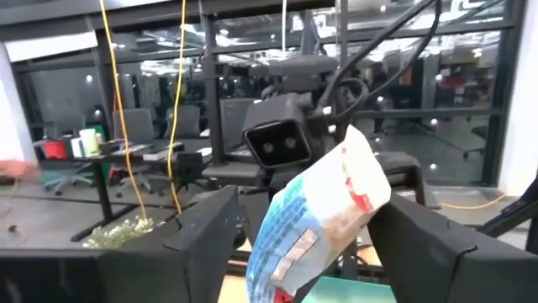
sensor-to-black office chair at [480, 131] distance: 338.9cm
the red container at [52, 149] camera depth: 226.3cm
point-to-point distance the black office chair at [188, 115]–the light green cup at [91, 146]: 128.7cm
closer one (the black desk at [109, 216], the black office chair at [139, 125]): the black desk
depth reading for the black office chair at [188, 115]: 333.5cm
